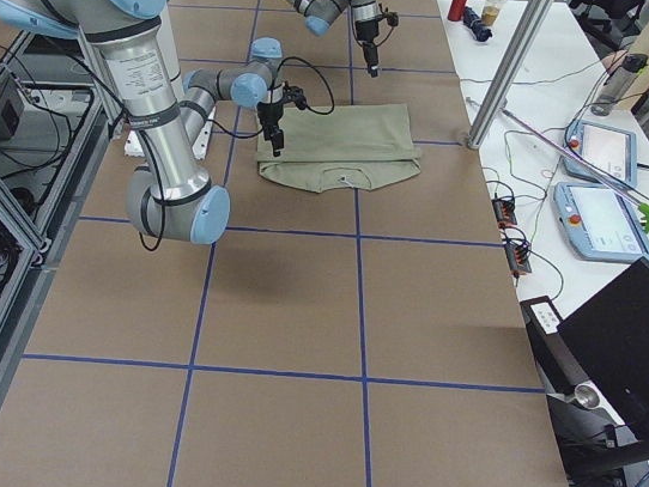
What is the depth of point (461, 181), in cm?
135.5
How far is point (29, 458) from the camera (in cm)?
91.1
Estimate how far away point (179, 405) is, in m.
0.975
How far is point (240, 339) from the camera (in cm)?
105.9
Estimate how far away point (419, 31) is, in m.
1.854
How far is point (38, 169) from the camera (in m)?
2.355
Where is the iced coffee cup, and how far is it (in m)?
(493, 2), 2.018 m
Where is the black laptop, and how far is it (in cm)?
(616, 334), 86.1 cm
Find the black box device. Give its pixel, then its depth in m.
(2, 116), 2.419 m
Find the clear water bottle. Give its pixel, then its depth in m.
(619, 79), 1.640 m
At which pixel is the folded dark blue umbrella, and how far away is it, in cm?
(471, 19), 203.0 cm
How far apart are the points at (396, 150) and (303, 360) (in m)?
0.754
